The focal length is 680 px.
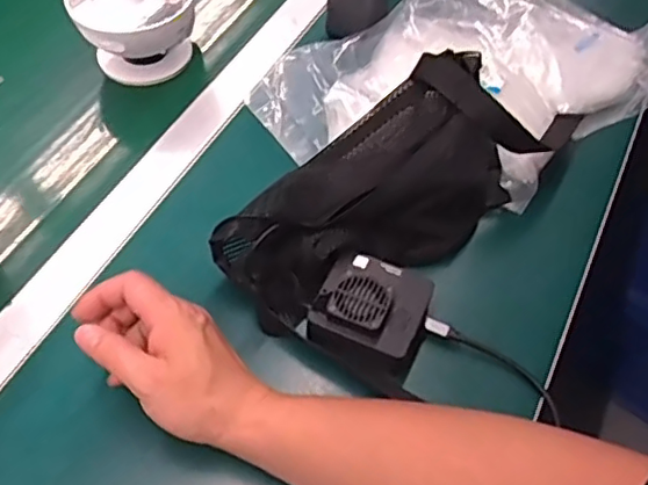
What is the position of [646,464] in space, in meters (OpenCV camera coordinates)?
(0.178, 0.123, 0.378)

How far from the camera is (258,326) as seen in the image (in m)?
0.526

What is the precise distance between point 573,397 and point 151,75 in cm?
90.2

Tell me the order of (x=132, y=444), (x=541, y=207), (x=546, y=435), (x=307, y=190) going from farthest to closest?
(x=541, y=207) → (x=307, y=190) → (x=132, y=444) → (x=546, y=435)

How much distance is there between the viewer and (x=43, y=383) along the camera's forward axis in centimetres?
49.6

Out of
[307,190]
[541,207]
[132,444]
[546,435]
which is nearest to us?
[546,435]

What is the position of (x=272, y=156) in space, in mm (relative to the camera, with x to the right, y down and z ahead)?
(-46, -77, 609)

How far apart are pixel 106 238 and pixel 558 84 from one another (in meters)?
0.423

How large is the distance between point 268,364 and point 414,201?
0.170m

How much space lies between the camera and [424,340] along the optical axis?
1.702 ft

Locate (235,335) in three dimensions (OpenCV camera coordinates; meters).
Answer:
(-0.069, 0.073, 0.533)

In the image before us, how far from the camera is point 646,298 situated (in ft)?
3.283

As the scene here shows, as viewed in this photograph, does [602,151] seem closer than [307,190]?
No

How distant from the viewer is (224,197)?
585 mm

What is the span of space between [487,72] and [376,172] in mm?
171

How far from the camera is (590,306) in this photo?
1.061 meters

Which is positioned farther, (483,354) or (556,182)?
(556,182)

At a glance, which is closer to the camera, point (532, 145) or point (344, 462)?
point (344, 462)

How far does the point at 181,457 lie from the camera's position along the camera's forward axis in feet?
1.533

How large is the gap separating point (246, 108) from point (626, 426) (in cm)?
91.2

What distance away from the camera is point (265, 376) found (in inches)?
20.98

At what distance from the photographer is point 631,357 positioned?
1085 millimetres

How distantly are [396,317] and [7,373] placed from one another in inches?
11.00
